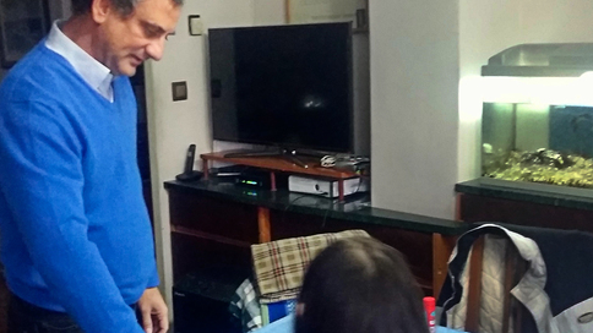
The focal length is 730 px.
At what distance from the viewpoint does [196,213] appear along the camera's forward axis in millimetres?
3291

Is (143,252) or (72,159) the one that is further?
(143,252)

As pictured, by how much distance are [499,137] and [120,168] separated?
5.24 feet

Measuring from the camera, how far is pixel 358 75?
3.09 metres

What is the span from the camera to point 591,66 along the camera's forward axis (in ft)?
7.24

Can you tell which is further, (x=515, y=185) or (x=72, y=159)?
(x=515, y=185)

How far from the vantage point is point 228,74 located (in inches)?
131

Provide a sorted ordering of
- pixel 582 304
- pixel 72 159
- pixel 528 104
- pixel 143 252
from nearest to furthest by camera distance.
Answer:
pixel 72 159 → pixel 143 252 → pixel 582 304 → pixel 528 104

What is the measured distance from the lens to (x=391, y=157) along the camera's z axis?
2740 millimetres

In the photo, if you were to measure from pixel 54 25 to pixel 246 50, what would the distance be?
1.96 metres

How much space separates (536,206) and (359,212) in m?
0.65

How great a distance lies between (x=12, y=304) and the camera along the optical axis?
140cm

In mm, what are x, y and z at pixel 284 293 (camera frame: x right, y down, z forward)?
(-37, 400, 2308)

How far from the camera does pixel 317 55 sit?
2956mm

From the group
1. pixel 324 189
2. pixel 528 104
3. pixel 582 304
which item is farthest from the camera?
pixel 324 189

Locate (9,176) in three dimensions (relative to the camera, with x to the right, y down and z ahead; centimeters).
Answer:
(-45, 2, 115)

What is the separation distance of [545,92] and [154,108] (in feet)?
5.60

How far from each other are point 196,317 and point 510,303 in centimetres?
159

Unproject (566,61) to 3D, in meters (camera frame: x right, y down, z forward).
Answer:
(0.87, -0.34, 2.33)

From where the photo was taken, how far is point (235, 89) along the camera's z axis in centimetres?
332

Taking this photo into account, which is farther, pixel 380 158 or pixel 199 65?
pixel 199 65

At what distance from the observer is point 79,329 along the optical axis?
1.34 m

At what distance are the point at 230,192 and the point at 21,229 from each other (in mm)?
1923
